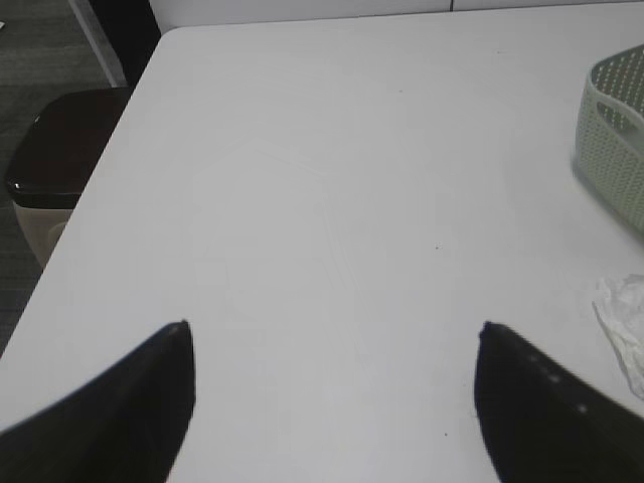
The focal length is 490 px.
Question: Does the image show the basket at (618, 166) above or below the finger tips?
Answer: In the image, the basket at (618, 166) is above the finger tips.

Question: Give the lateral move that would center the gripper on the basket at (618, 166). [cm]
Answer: 21.7 cm right to line up with the basket at (618, 166).

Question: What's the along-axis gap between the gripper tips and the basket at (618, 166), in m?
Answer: That'd be 0.268 m.

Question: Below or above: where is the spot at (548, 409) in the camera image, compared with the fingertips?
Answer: In the camera image, the spot at (548, 409) is below the fingertips.

